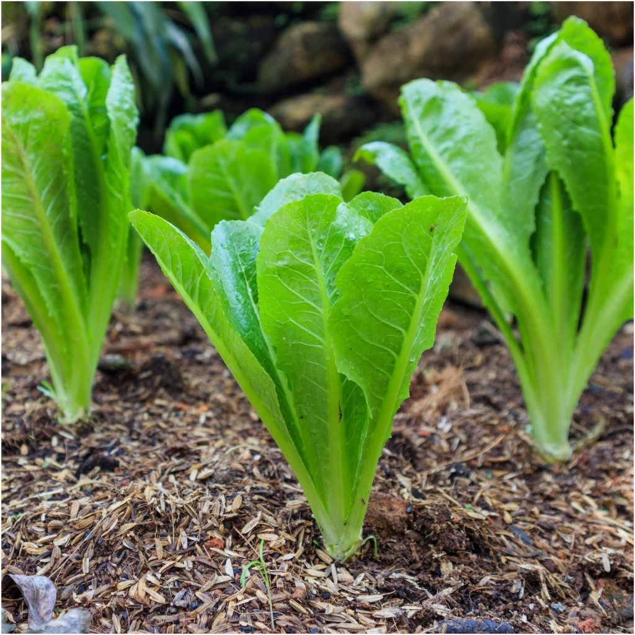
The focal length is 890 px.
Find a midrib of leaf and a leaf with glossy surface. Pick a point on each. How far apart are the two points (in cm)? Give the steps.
Midrib of leaf: pixel (333, 397), depth ≈ 47.7 cm
Leaf with glossy surface: pixel (306, 324), depth ≈ 46.2 cm
Difference across the image ≈ 4.2 cm
Depth difference = 47.7 - 46.2 = 1.5 cm
Straight-line distance = √(difference across the image² + depth difference²) = √(4.2² + 1.5²) = 4.5 cm
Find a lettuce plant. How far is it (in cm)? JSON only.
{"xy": [320, 322], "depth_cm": 46.1}
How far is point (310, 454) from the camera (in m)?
0.49
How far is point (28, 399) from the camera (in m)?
0.65
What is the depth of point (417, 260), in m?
0.44
